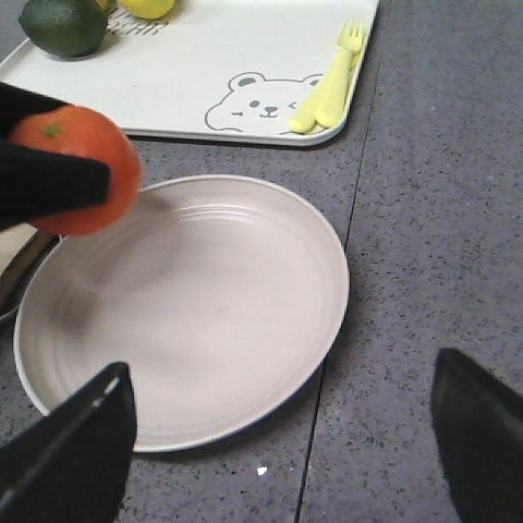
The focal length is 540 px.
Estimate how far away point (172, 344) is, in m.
0.321
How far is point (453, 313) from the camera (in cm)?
31.4
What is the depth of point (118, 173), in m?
0.277
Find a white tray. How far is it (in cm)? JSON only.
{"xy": [174, 76], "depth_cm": 52.8}
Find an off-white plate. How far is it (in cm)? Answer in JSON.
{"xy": [213, 289], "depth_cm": 34.6}
